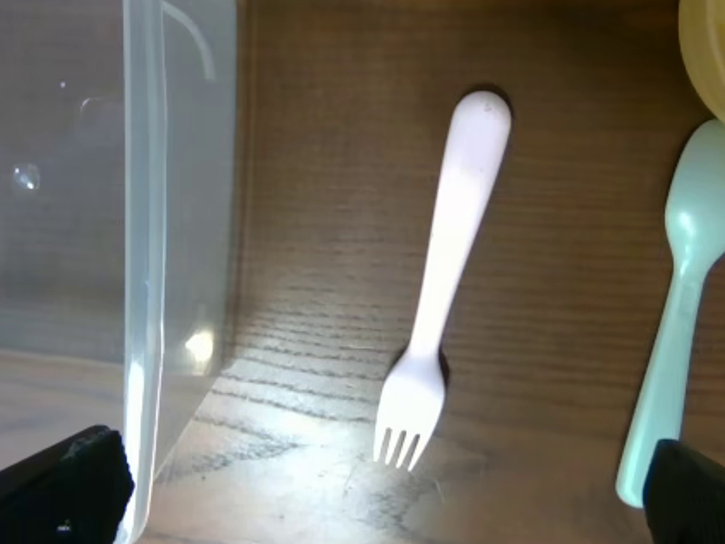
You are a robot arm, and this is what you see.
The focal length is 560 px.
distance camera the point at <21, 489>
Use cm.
7.1
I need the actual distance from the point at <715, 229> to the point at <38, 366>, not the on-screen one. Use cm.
28.4
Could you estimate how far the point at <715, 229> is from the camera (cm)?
20.1
